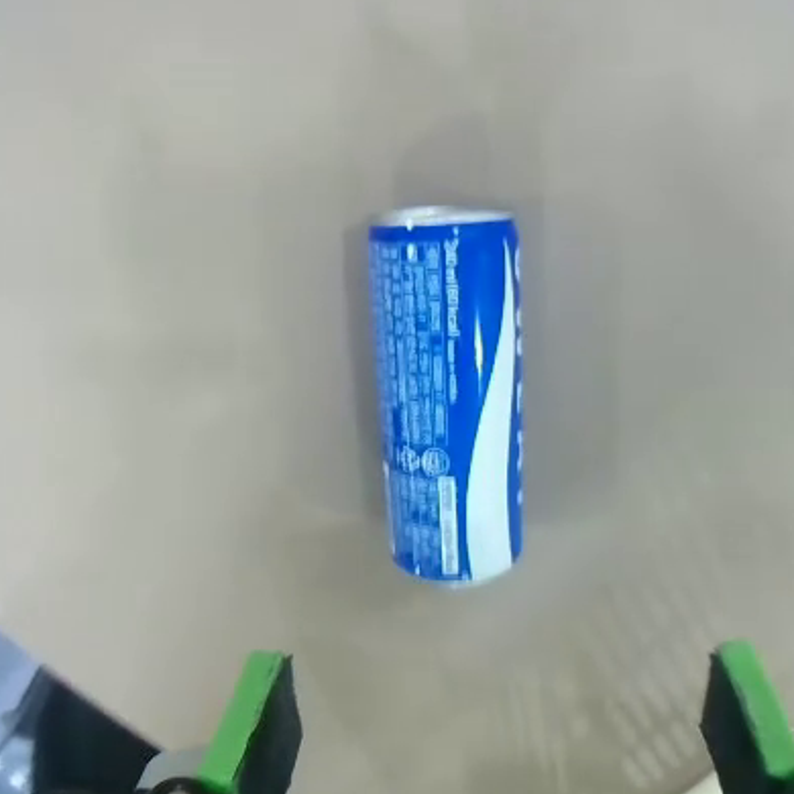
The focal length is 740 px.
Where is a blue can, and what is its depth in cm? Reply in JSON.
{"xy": [446, 265], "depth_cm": 22.9}
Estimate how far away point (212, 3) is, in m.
0.231
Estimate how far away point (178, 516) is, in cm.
31.4
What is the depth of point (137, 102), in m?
0.246
